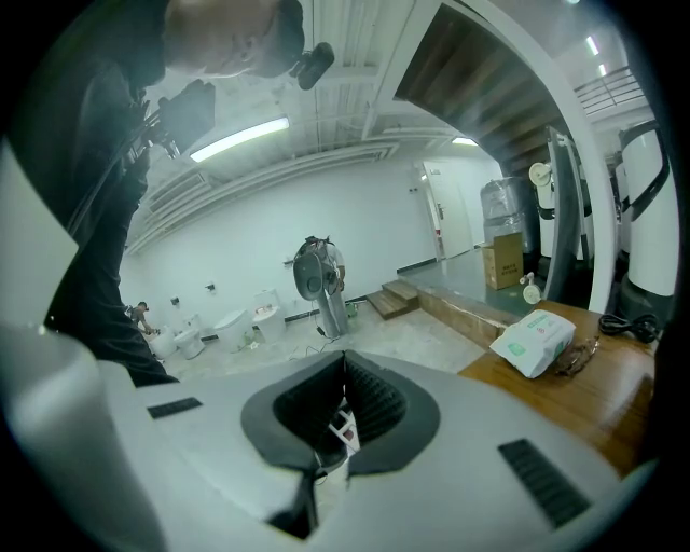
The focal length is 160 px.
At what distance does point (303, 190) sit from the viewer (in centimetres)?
271.2

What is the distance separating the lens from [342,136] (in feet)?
7.481

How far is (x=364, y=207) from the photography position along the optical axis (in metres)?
2.843

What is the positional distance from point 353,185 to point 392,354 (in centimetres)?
276.0

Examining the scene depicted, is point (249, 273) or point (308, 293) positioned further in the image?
point (249, 273)

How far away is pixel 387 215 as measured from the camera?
2898 millimetres

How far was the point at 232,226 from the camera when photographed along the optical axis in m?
2.667

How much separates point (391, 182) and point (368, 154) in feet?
2.275

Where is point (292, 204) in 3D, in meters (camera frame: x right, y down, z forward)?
(-0.905, -1.269, 2.725)

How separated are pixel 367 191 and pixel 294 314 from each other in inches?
104.94

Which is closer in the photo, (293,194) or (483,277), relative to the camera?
(483,277)

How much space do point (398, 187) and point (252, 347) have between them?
3826mm

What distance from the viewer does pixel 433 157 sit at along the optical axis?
2.817 m

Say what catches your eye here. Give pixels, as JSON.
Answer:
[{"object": "shelf", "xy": [342, 430]}]

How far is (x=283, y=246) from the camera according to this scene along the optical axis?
279.9 cm

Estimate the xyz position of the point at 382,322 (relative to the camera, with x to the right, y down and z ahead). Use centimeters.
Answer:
(50.2, 61.9, 203.5)

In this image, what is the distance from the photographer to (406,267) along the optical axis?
3053mm

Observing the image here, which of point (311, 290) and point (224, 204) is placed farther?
point (224, 204)
